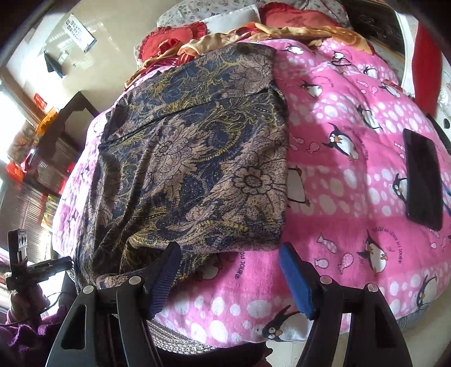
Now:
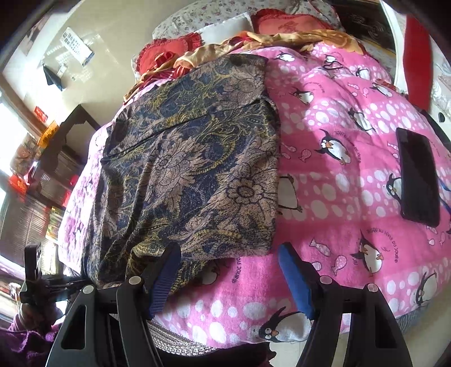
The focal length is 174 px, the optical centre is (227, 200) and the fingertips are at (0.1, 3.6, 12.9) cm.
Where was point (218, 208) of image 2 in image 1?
[223, 197]
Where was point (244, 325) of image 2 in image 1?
[247, 324]
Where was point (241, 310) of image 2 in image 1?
[244, 308]
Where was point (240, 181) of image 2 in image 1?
[247, 170]
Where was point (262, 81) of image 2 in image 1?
[270, 70]
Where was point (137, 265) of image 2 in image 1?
[133, 256]
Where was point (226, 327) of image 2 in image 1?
[228, 326]
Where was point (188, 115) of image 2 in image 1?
[191, 101]
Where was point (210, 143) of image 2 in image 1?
[215, 130]
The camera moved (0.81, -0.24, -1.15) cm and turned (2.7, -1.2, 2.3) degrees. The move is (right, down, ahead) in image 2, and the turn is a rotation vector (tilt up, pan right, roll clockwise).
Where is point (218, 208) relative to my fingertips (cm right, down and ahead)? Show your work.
In image 1: (223, 197)
Lens distortion: small
Corrected for the turn = (223, 197) rotated by (-2.7, 1.2, -2.3) degrees = (227, 205)
Parallax in x = 227 - 218 = 9 px, too small to triangulate
Depth ~ 16.0 cm
Right of the camera = (x - centre x) * depth / focal length = (218 - 227) * 16.0 / 174 = -0.8 cm
Down from the camera = (y - centre y) * depth / focal length = (208 - 200) * 16.0 / 174 = 0.7 cm
Offset = (right, down, depth) - fingertips = (-0.8, 0.7, 16.0) - (0.1, 3.6, 12.9) = (-0.9, -2.9, 3.1) cm
If I closed now, would that point be between the fingertips? no
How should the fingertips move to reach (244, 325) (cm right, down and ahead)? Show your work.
In image 1: (247, 324)
Lens distortion: too large to triangulate
Depth ~ 11.9 cm
Right of the camera ~ 1.4 cm
Down from the camera ~ 10.6 cm
Offset = (right, down, depth) - fingertips = (1.4, 10.6, 11.9) - (0.1, 3.6, 12.9) = (1.3, 7.0, -1.0) cm
If I closed now, would that point be between the fingertips? no
